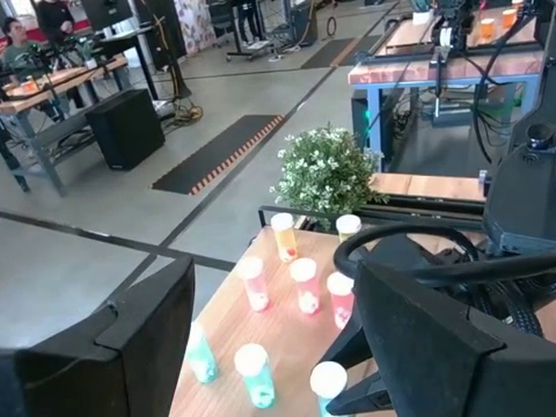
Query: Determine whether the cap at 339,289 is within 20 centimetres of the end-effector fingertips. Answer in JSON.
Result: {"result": false}
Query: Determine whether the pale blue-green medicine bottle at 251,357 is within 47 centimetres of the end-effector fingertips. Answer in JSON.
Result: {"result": true}
